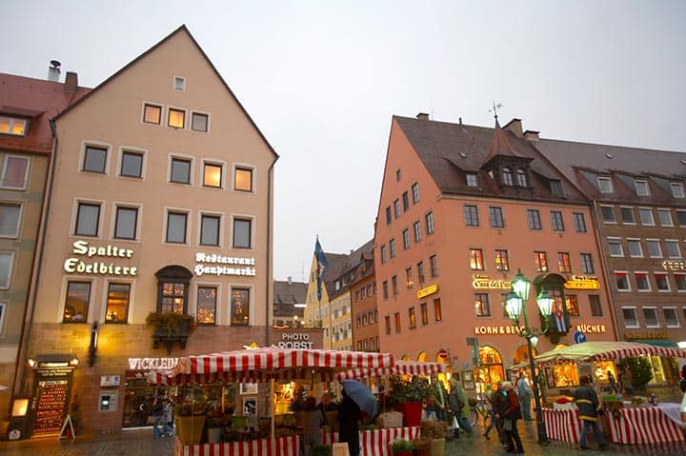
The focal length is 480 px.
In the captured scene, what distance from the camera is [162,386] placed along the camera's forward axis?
23656 mm

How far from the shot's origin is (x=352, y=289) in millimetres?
59031

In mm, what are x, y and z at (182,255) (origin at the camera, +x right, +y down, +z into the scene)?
(-8537, 1469, 25641)

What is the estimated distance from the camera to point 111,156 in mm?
25922

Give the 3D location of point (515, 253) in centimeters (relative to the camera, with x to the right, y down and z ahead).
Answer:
(1292, 192, 3603)

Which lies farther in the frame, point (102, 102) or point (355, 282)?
point (355, 282)

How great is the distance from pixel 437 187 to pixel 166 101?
19800 mm

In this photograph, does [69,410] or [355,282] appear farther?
[355,282]

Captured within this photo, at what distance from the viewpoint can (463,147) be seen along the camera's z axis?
43.1m

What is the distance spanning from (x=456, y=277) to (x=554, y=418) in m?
19.2

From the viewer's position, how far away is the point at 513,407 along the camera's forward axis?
512 inches

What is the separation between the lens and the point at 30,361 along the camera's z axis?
70.4 ft

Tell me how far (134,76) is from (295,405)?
2311 cm

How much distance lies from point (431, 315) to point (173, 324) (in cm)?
2012

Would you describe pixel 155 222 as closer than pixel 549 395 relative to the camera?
Yes

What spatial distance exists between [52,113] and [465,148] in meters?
31.6

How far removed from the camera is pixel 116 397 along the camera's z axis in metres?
22.4

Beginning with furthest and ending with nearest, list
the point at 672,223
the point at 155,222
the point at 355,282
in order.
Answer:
the point at 355,282
the point at 672,223
the point at 155,222

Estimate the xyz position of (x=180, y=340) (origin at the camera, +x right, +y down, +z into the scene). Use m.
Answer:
(-8.07, 5.59, 23.95)

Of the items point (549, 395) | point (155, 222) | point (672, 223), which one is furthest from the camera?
point (672, 223)

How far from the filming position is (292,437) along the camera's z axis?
1158 cm

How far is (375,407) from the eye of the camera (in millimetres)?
9953

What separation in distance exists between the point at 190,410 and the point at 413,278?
102 ft
